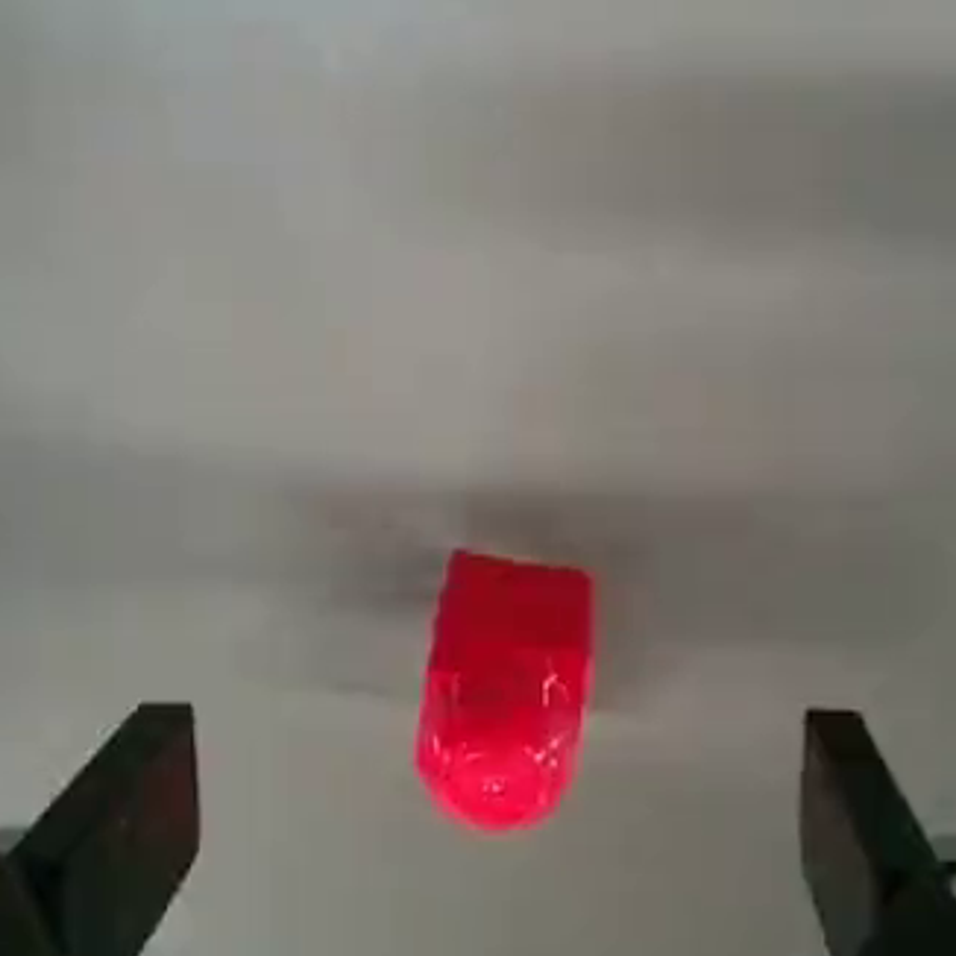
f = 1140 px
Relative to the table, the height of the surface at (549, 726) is 4.6cm.
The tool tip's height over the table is 8.2cm.
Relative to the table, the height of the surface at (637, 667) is 0.0cm.
